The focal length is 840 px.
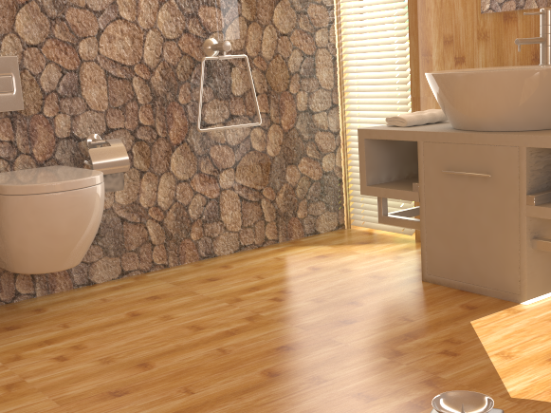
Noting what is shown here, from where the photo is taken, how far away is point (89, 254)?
3.41m

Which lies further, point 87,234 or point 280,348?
point 87,234

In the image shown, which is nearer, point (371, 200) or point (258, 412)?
point (258, 412)

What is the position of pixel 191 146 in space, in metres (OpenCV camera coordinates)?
(-0.36, -0.26, 3.65)

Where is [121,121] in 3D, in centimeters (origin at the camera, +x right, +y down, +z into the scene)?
(-62, -35, 344)

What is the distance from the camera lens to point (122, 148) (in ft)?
10.9

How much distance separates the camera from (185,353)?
101 inches

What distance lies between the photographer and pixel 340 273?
11.1 feet

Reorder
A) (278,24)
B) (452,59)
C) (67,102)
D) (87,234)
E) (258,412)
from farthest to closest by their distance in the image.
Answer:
(278,24) > (452,59) > (67,102) > (87,234) > (258,412)

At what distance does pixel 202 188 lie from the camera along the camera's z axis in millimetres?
3702

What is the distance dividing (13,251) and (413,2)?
198 centimetres

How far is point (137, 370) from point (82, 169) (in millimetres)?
947

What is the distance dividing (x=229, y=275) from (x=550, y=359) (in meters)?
1.51

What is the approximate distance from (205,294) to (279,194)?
90 centimetres

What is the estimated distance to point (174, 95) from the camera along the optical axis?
11.7 ft

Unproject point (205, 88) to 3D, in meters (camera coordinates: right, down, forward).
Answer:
(-0.30, -0.51, 3.66)

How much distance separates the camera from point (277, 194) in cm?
395

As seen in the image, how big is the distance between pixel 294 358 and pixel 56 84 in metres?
1.52

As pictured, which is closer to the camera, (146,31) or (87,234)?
(87,234)

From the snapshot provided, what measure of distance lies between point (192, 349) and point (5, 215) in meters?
0.80

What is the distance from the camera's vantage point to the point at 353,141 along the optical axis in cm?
412

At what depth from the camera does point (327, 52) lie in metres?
4.05

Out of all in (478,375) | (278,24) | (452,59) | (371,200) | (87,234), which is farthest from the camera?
(371,200)
